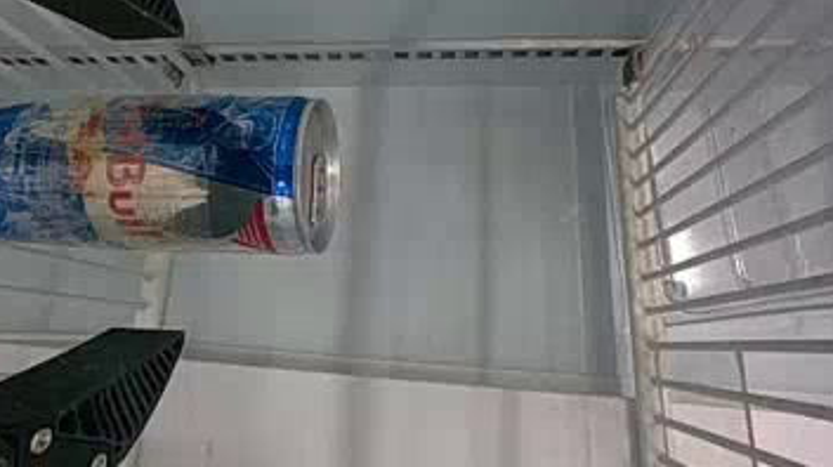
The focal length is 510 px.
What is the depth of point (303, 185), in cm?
15.0
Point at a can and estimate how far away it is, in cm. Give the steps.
Location: (164, 173)
Opposite edges: (140, 97), (140, 248)
Size in the image = 248 − 97 = 151 px
Actual size ≈ 4.8 cm
Distance from the camera = focal length × actual size ÷ size in the image = 510 × 4.8 ÷ 151 = 16.2 cm
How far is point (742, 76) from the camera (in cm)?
19.3
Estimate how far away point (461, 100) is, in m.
0.340
